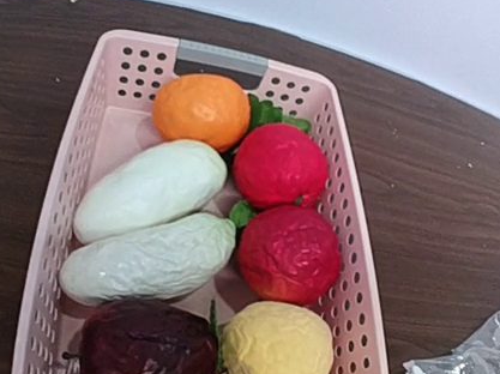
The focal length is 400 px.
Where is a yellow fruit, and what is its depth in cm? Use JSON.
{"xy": [278, 343], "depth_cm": 22.3}
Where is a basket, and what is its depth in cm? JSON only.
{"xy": [110, 127], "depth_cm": 34.2}
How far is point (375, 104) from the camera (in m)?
0.505
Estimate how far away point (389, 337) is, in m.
0.336
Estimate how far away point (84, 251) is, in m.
0.231
